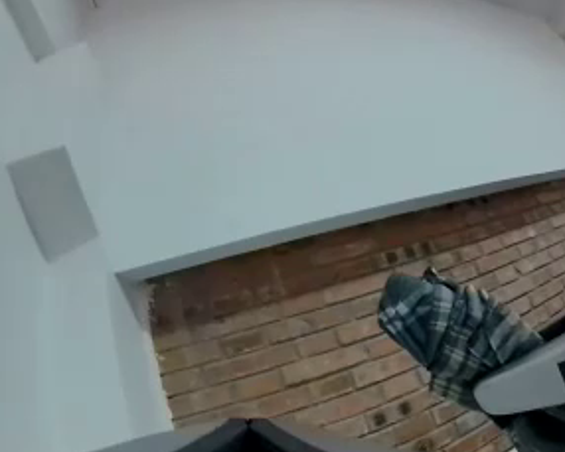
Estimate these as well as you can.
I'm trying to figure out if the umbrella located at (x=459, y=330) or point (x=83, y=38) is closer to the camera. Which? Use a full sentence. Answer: Weighing the umbrella located at (x=459, y=330) against point (x=83, y=38) for camera distance, the nearer is the umbrella located at (x=459, y=330).
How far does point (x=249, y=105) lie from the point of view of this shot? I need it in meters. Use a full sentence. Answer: Point (x=249, y=105) sits 0.929 m from the camera.
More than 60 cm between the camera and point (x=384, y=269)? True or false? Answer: True
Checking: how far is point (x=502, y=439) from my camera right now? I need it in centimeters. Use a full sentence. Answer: Relative to the camera, point (x=502, y=439) sits at a depth of 65.6 cm.
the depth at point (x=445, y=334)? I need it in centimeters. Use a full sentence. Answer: The depth of point (x=445, y=334) is 18.8 cm.
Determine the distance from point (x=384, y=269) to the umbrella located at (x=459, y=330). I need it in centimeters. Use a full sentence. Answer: The segment joining point (x=384, y=269) and the umbrella located at (x=459, y=330) has a length of 72.5 cm.
